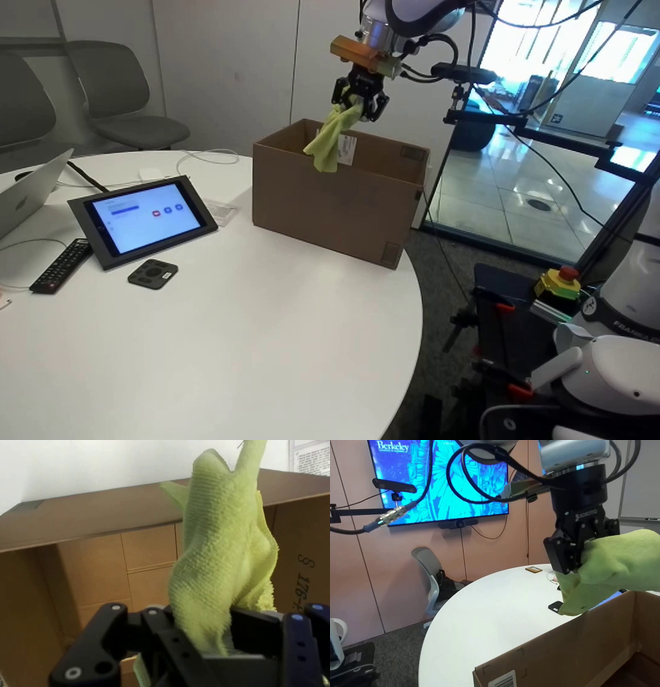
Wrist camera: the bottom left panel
camera to the point at [293, 644] longer than camera to the point at [16, 477]? no
How far away does the bunched lime towel at [214, 557] sit from the point where this was shot (cm)? Roughly is fine. From the viewpoint of this photo, the bunched lime towel at [214, 557] is 13 centimetres away.
Give me the depth of the point at [33, 501]. I need it in cm. Roughly is fine. From the lens, the point at [33, 501] is about 45 centimetres away.
What's the depth of the point at [209, 593] in this frame (cm)? Roughly is fine. In camera coordinates, the point at [209, 593] has a depth of 13 centimetres.
From where the camera is, is the point at [265, 661] the more distant one compared to the point at [23, 622]? no
i need the depth for the point at [4, 558]
I need it in cm. Roughly is fine. The distance from the camera to the point at [4, 558] comes out to 34 centimetres.
distance from the point at [16, 477] to the bunched lime towel at [214, 557] (cm)? Roughly is fine. From the point at [16, 477] to the bunched lime towel at [214, 557] it is 44 centimetres.
